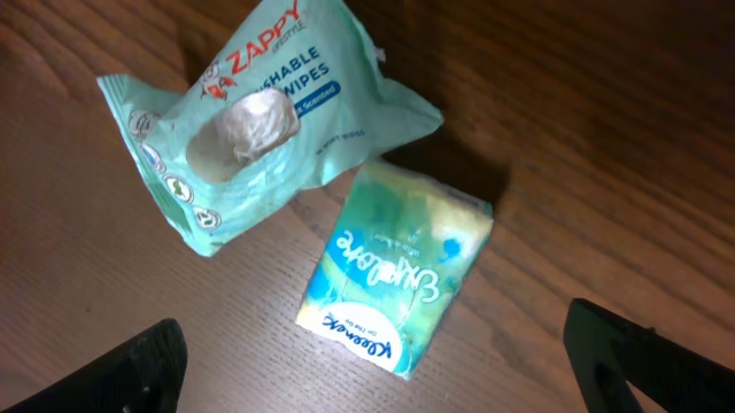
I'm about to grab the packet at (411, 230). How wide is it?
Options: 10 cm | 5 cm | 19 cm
5 cm
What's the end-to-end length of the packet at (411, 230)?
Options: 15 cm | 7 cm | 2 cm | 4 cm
7 cm
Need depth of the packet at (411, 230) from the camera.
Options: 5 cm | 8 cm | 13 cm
13 cm
